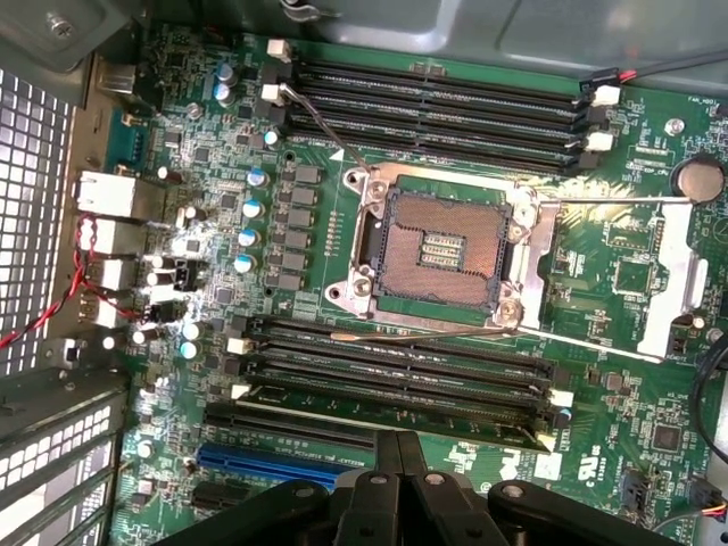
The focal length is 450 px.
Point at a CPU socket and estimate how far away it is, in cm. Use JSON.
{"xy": [425, 247], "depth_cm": 21.4}
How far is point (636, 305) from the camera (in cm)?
21.1
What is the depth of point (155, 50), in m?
0.22
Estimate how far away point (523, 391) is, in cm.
21.2
